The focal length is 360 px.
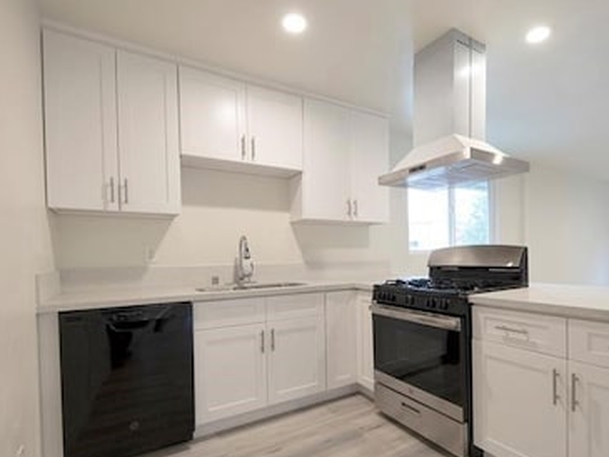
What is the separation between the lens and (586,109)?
3337 millimetres

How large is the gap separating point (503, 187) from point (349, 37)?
12.5 ft

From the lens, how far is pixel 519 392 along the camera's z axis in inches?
60.3

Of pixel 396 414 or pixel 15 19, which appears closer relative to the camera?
pixel 15 19

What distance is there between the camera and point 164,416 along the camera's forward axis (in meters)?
2.08

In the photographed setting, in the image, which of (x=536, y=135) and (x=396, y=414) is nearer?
(x=396, y=414)

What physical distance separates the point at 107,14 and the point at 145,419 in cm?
223

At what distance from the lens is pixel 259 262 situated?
3.09 metres

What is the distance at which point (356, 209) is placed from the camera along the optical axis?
10.6ft

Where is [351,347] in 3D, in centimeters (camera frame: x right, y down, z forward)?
(39, 94, 272)

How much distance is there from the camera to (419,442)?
200 centimetres

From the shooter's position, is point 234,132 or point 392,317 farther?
point 234,132

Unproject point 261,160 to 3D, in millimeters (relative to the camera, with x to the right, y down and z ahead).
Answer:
(-288, -481, 2842)

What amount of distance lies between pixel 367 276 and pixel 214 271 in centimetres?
152

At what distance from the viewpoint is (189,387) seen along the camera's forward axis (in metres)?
2.15

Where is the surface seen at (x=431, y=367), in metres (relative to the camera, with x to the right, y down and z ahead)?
(0.74, 0.80, 1.94)

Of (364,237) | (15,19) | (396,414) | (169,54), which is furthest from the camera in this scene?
(364,237)

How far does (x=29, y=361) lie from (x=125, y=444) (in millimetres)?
684

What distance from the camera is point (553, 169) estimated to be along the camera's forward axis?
5.67 meters

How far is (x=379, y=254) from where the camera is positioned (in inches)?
147

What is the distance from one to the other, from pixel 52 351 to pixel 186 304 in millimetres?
645

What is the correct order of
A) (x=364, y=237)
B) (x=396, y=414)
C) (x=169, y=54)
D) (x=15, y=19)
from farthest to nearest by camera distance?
(x=364, y=237) > (x=169, y=54) > (x=396, y=414) > (x=15, y=19)

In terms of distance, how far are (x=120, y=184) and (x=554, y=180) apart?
6.18 metres
